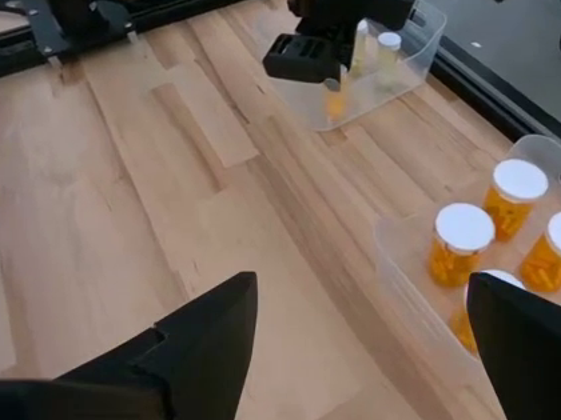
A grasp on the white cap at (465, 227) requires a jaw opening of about 4.5 centimeters.
